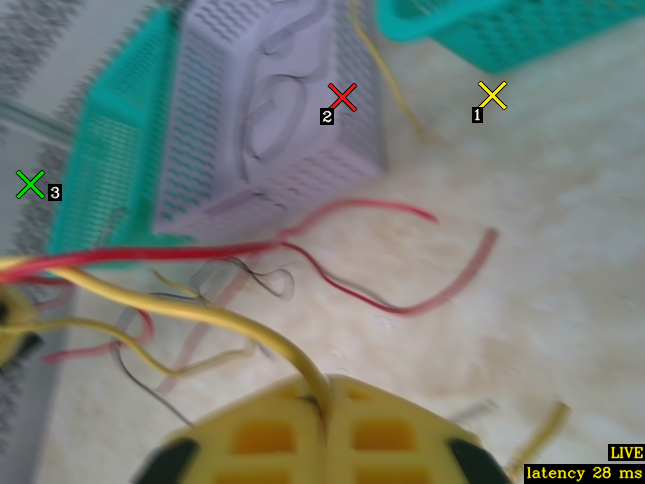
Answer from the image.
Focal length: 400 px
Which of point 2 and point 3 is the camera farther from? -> My answer is point 3.
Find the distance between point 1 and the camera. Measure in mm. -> 301 mm from the camera.
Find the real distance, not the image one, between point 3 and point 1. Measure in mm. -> Roughly 860 mm.
